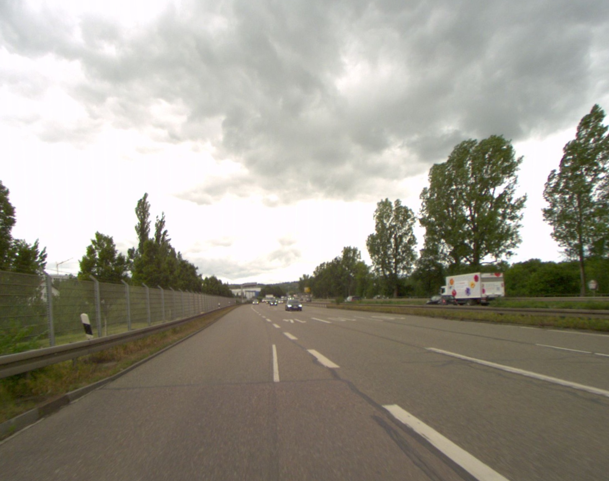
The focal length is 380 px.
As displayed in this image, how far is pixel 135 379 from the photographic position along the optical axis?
24.7 feet

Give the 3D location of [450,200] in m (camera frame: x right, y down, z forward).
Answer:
(21.41, -5.39, 62.48)

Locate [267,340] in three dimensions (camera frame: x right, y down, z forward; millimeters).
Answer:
(-1523, 3942, 14442)

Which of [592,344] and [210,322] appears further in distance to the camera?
[210,322]

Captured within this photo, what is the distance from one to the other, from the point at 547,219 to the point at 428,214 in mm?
22706

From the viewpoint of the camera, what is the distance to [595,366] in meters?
8.42

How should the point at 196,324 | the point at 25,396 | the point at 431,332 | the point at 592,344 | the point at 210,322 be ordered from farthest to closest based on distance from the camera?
1. the point at 210,322
2. the point at 196,324
3. the point at 431,332
4. the point at 592,344
5. the point at 25,396

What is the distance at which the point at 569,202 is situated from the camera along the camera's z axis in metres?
43.4

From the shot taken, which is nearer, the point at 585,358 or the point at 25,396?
the point at 25,396

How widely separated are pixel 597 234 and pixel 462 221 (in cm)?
2183

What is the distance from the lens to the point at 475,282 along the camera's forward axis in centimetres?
4386

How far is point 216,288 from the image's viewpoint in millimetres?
71462

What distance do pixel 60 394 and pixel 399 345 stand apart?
9.20 metres

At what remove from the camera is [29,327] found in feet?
22.1

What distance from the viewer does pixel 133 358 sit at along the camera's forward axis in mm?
9416

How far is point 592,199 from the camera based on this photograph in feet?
135

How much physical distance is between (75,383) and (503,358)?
9.60 m

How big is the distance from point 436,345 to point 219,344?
734 cm

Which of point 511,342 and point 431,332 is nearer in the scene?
point 511,342

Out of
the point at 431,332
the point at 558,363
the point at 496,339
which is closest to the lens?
the point at 558,363

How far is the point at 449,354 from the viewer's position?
997cm

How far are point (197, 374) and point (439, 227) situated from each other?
2486 inches

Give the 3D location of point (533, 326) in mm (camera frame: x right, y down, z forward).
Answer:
(9332, 3685, 16613)
